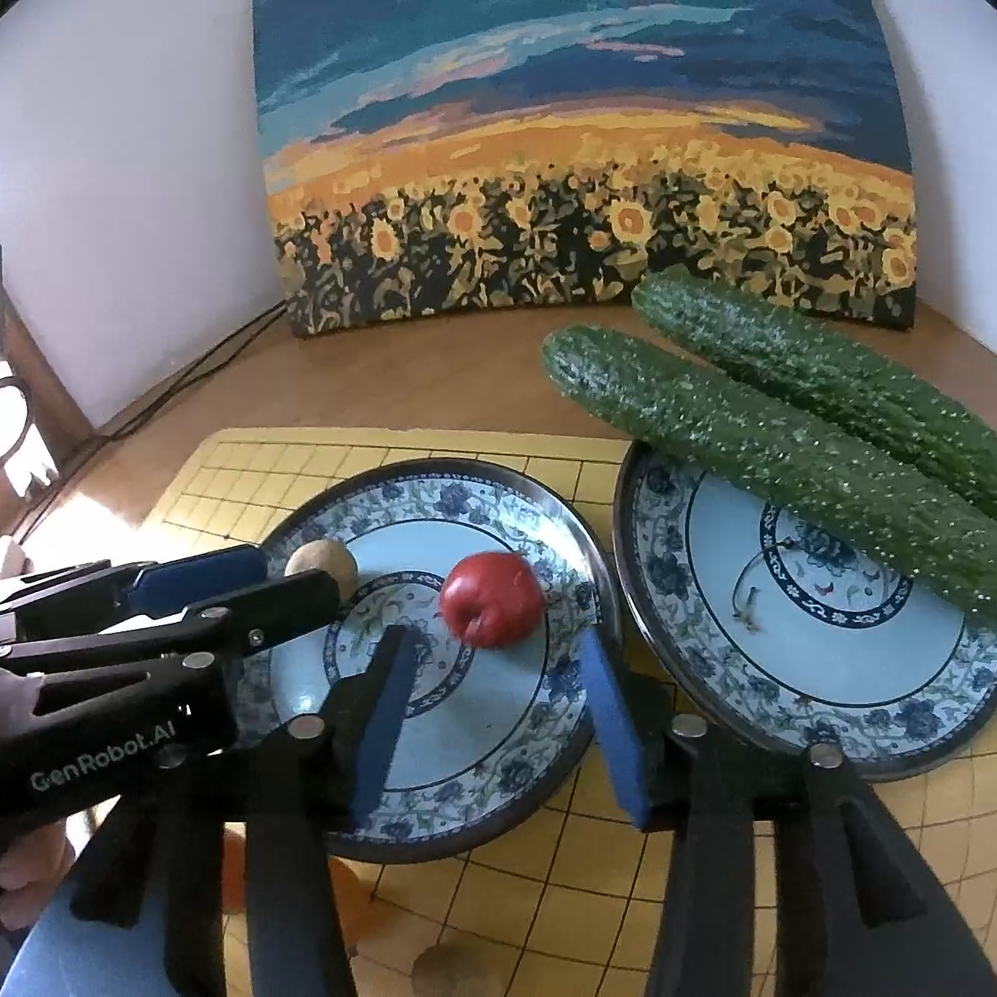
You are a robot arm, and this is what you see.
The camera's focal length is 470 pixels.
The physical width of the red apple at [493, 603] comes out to 3.0 centimeters.
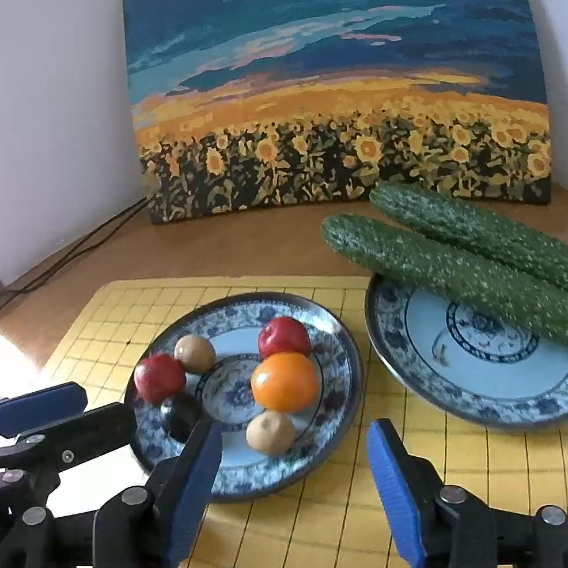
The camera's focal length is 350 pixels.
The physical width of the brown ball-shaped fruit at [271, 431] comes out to 2.4 centimeters.
